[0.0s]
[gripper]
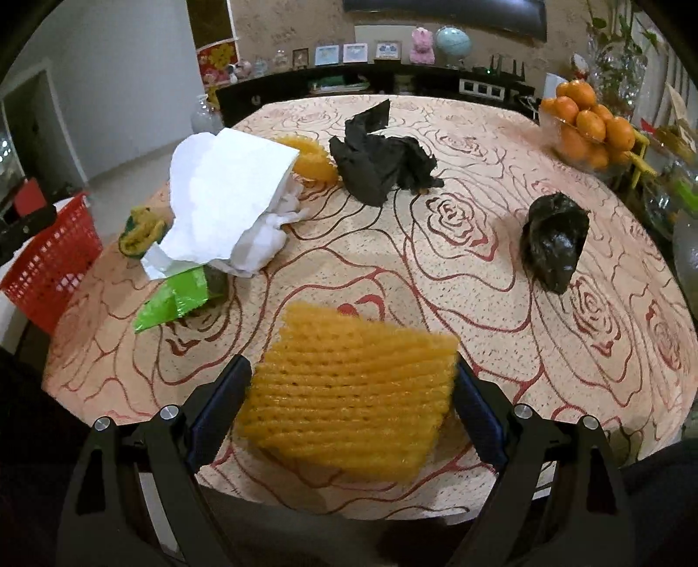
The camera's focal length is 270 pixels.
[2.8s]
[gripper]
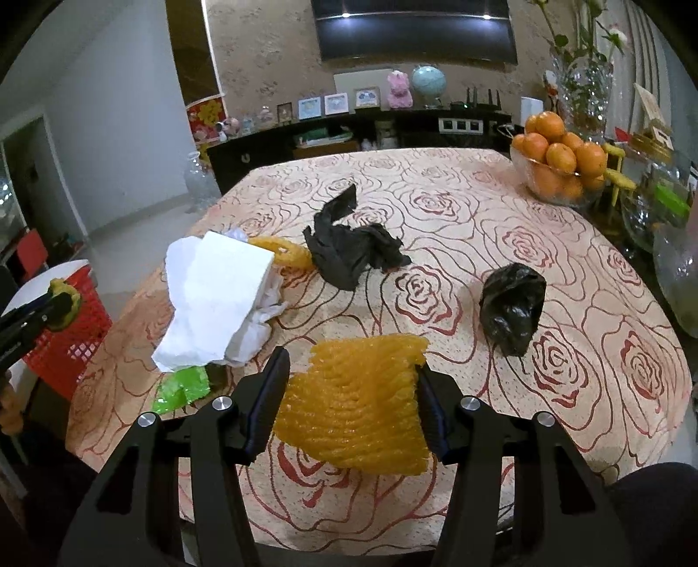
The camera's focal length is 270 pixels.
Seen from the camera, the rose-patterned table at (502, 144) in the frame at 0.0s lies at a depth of 301 mm.
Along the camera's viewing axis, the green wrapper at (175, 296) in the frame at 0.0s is 117 mm out.
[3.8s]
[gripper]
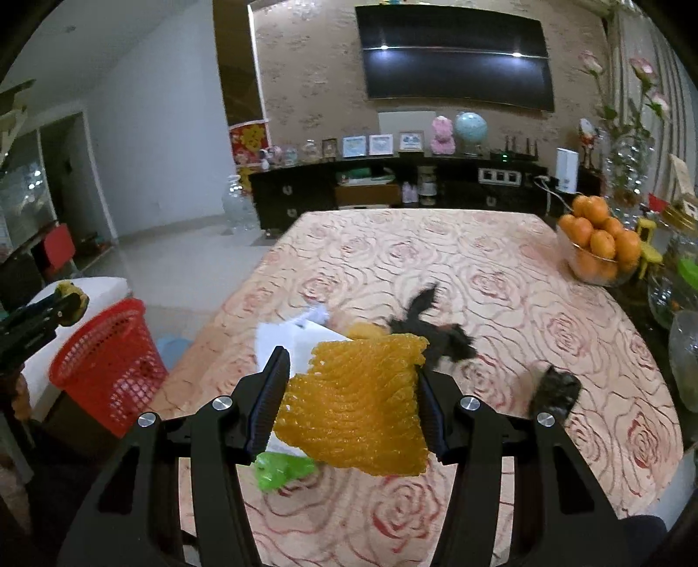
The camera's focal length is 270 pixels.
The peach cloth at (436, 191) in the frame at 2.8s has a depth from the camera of 372 mm.
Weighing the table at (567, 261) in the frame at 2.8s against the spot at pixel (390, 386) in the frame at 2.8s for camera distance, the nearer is the spot at pixel (390, 386) in the frame at 2.8s.
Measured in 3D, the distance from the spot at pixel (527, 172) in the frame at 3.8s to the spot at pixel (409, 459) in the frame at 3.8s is 1490 mm.
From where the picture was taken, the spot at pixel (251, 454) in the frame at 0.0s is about 99 mm away.
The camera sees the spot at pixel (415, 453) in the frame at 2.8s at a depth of 92 mm.
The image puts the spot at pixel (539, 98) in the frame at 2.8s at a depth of 1139 mm.
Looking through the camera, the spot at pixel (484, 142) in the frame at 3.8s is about 1318 mm away.
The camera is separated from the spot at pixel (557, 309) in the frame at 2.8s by 176 mm.
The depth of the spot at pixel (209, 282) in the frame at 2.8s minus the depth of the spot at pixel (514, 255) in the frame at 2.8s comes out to -59 mm.
